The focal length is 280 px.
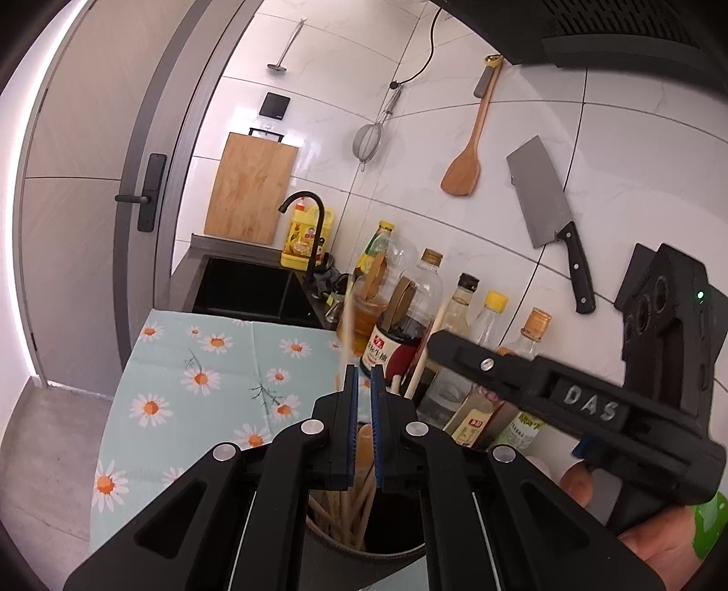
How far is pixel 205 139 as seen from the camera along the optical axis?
0.707 metres

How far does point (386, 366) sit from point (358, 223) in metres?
0.548

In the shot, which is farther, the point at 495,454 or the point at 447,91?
the point at 447,91

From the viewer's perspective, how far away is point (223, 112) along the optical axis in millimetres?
684

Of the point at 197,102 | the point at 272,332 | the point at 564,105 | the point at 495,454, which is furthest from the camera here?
the point at 197,102

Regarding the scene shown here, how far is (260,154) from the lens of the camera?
2.604 feet

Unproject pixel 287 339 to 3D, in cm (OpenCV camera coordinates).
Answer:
(-15.8, 7.1, 54.9)

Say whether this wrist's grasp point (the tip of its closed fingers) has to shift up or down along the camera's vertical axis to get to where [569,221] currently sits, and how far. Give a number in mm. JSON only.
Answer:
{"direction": "up", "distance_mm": 147}

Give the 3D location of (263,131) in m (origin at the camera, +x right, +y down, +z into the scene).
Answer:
(-0.345, -0.582, 0.771)

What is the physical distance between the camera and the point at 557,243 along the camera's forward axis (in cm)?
33.0

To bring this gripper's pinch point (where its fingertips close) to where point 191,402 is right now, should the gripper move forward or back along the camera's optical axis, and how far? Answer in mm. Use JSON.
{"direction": "forward", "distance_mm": 180}

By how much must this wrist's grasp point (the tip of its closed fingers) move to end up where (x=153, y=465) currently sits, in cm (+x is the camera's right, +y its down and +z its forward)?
(-23.1, 14.1, 7.1)

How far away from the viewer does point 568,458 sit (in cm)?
26.1

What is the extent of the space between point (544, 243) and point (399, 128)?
0.625 m

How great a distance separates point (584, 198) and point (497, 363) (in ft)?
1.152

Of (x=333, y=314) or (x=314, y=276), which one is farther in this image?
(x=314, y=276)

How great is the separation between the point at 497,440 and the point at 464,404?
3.11 inches

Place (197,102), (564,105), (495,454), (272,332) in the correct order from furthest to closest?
(197,102) → (272,332) → (564,105) → (495,454)

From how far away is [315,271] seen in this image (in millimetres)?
926

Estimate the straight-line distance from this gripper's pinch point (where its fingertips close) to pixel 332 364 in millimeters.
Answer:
406

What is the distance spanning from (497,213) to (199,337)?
0.570 meters

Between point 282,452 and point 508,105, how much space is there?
0.624 m

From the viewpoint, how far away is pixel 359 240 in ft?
2.882

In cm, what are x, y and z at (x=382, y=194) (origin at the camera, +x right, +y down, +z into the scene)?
(5.0, -32.1, 78.3)

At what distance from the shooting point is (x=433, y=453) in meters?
0.068

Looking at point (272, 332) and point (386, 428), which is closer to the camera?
point (386, 428)

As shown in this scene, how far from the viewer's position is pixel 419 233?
619 millimetres
